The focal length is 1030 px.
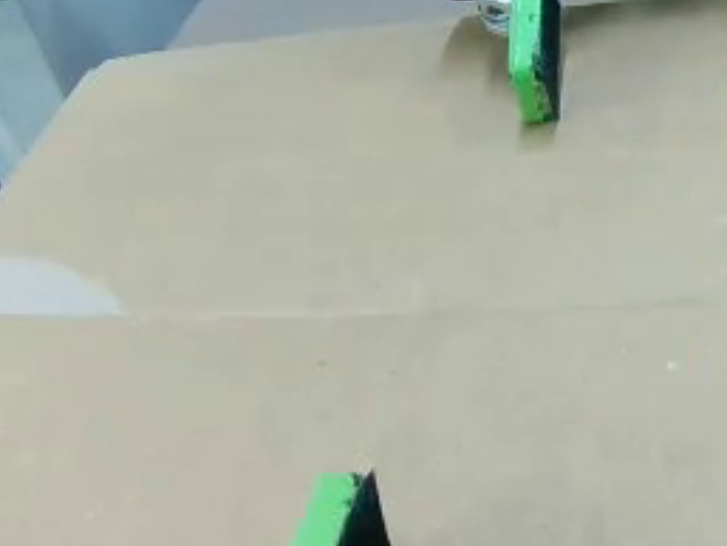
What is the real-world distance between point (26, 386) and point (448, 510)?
0.347 ft

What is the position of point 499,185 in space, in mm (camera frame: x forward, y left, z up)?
(261, -35, 22)

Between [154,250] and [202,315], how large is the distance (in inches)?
1.27

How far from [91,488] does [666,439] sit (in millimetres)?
109

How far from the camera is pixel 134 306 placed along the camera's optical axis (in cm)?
23.7

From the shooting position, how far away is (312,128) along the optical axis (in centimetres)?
29.5

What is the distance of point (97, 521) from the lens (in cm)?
18.8

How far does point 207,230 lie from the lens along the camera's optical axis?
9.98 inches

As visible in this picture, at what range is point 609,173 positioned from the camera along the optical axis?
231 mm

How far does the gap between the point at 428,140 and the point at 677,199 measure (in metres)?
0.088

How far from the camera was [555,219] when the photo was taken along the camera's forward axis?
0.731 ft

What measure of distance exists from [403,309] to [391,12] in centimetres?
40.0

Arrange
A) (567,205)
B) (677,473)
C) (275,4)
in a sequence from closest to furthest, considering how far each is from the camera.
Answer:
1. (677,473)
2. (567,205)
3. (275,4)

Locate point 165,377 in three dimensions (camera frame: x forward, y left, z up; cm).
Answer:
(21.5, 4.2, -2.2)

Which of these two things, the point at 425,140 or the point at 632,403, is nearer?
the point at 632,403

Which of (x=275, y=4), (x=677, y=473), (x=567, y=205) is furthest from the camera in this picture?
(x=275, y=4)

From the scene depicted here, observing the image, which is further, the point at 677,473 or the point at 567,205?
the point at 567,205

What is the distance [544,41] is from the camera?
267 millimetres

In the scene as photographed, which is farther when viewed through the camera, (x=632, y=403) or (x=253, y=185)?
(x=253, y=185)

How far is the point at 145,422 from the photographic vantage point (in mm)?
206

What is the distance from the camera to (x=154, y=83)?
1.101ft

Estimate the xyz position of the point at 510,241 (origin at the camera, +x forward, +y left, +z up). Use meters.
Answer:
(0.221, -0.032, 0.007)

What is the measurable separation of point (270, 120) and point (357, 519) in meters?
0.189
